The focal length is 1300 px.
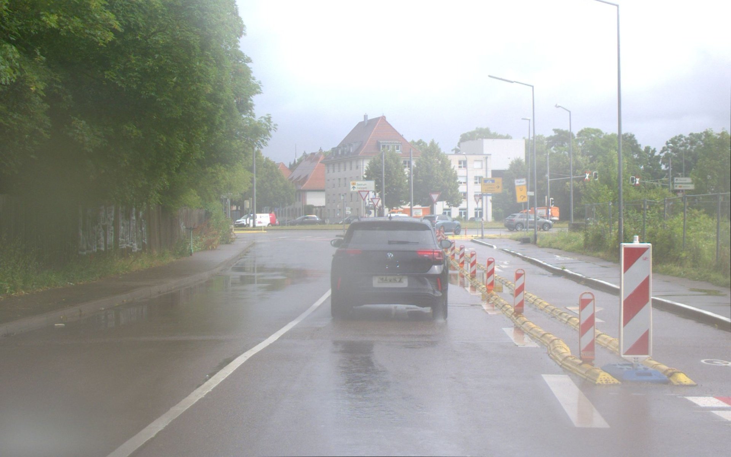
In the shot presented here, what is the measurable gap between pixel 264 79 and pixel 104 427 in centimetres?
3388

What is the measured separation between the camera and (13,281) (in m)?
24.8

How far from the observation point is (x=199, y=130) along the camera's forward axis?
3215cm

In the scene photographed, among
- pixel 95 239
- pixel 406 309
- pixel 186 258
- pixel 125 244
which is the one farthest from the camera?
pixel 186 258

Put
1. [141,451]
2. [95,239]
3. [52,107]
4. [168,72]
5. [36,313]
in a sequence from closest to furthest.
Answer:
[141,451] → [36,313] → [52,107] → [168,72] → [95,239]

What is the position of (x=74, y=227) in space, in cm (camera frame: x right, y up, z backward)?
(-698, -8, -3155)

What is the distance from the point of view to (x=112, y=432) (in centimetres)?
918

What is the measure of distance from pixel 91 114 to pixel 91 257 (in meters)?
6.05

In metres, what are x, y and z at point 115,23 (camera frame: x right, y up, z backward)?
(-4.34, 3.48, -22.85)

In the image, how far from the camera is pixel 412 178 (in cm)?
1874

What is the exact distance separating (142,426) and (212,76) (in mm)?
18980

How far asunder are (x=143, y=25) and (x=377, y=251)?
11.1 meters

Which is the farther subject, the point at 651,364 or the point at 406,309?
the point at 406,309

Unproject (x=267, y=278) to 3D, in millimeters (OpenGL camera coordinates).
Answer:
(-1364, -782, -18622)

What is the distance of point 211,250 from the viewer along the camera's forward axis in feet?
199

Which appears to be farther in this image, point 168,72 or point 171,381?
point 168,72

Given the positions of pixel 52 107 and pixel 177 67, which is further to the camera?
pixel 177 67

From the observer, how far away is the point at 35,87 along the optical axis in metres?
21.8

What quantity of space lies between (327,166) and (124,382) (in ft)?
24.5

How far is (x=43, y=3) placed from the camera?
21916 mm

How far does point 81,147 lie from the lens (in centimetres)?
2730

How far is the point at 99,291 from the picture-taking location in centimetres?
2719

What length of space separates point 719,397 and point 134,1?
18.4 m
